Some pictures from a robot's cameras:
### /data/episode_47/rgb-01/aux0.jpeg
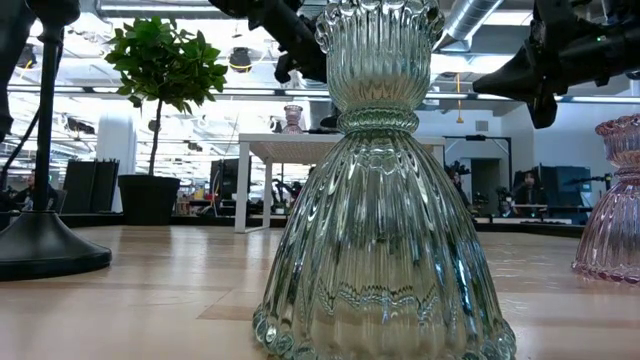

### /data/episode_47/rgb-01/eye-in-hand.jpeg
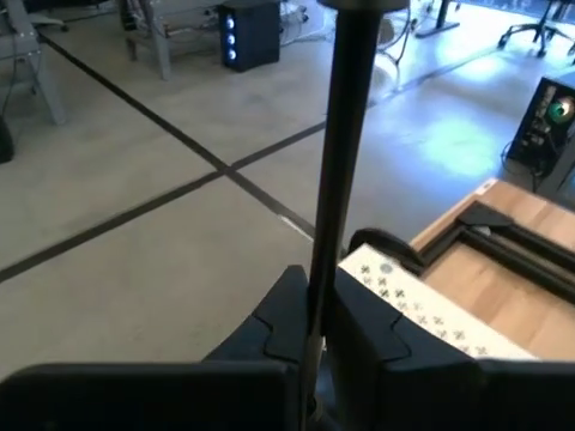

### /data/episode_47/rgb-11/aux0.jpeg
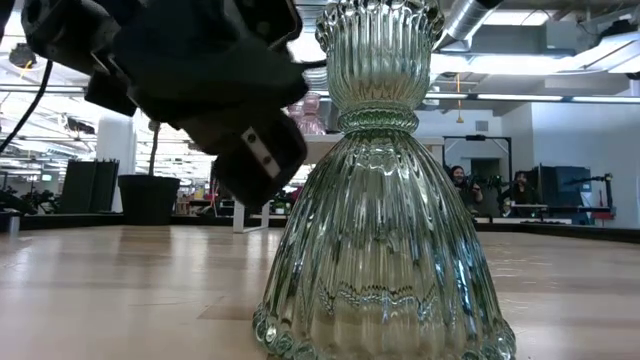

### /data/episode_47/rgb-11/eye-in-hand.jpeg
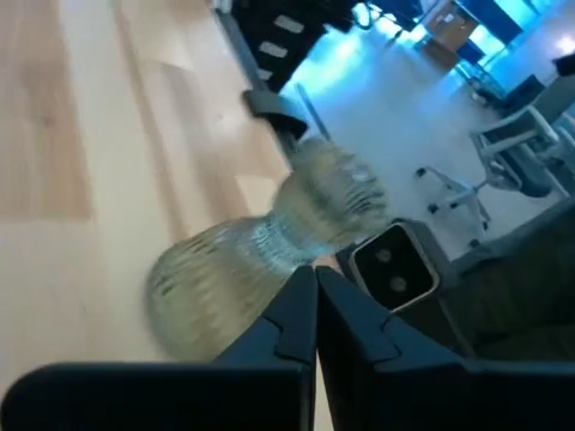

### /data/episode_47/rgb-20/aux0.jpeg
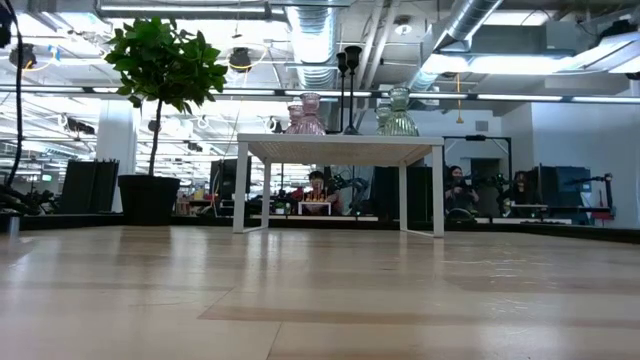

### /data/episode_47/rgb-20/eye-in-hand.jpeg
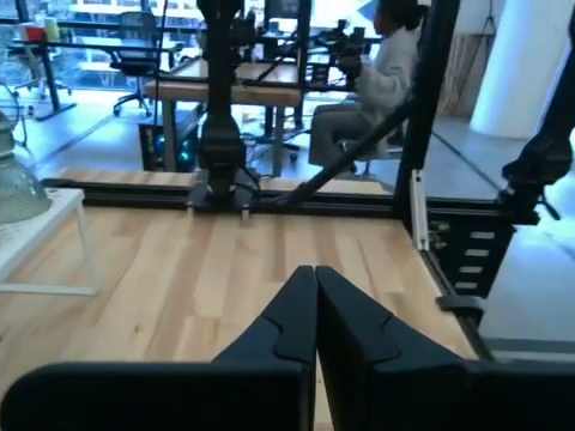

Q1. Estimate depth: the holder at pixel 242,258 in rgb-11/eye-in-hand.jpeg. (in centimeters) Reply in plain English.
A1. I'd estimate 14cm.

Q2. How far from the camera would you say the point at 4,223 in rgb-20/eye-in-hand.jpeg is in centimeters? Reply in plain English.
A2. Its depth is about 40cm.

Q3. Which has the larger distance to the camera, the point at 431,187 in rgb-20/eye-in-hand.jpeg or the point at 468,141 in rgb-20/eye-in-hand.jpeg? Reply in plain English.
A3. The point at 468,141 in rgb-20/eye-in-hand.jpeg is deeper.

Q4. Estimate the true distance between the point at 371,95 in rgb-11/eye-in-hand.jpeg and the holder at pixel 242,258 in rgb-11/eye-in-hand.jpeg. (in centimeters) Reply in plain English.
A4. Estimated: 333cm.

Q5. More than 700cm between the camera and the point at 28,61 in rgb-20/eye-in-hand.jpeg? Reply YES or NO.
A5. NO

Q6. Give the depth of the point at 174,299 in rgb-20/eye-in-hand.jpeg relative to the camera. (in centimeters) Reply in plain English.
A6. 55cm or so.

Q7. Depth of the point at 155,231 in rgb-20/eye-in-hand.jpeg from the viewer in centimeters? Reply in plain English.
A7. The point at 155,231 in rgb-20/eye-in-hand.jpeg sits about 71cm away.

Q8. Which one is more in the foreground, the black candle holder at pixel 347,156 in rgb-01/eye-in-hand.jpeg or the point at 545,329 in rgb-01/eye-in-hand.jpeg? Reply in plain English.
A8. The black candle holder at pixel 347,156 in rgb-01/eye-in-hand.jpeg is closer to the camera.

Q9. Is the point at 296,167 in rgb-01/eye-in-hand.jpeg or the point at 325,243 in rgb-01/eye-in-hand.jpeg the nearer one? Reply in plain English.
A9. The nearer one is the point at 325,243 in rgb-01/eye-in-hand.jpeg.

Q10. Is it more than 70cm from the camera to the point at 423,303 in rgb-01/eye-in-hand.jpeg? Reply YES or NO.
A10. NO

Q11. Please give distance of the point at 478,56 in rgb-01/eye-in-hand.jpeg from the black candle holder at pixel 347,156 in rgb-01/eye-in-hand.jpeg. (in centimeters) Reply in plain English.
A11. Somewhere around 441cm.

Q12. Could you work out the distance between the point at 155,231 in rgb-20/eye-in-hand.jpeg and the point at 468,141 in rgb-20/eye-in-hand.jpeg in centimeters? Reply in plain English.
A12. 435cm or so.

